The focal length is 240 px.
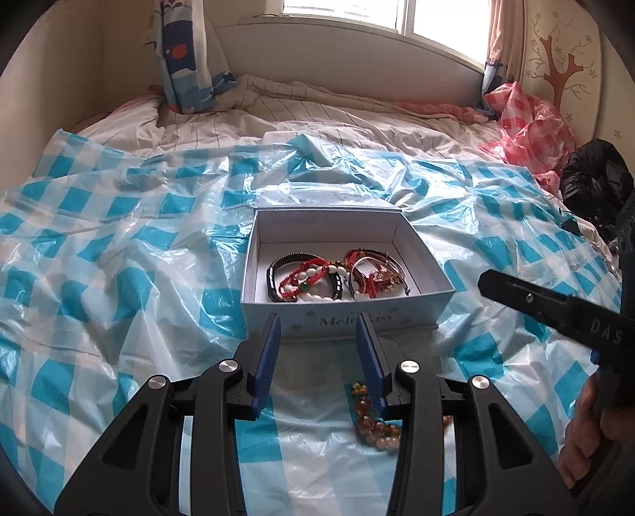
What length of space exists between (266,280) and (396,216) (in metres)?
0.175

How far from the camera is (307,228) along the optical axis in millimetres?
289

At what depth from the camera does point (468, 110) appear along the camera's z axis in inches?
35.29

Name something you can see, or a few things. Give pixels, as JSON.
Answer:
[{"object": "window", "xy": [380, 15]}]

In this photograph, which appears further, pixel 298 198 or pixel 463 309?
pixel 298 198

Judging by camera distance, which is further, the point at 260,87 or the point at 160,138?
the point at 260,87

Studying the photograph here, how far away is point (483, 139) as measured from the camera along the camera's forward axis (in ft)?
2.558

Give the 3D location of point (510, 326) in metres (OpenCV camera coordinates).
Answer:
(0.209, 0.073, 0.193)

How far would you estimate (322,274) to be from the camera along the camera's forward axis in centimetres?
22.2

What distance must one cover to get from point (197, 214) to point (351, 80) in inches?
36.77

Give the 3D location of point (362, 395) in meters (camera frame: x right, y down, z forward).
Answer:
(0.036, 0.105, 0.164)

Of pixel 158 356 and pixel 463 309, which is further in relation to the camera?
pixel 463 309

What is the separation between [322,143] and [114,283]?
46.0 cm

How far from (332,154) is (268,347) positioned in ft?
1.525

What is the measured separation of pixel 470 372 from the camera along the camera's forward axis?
17.9cm

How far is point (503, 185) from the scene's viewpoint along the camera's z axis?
502 millimetres

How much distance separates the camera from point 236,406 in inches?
2.44

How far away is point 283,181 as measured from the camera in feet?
1.408
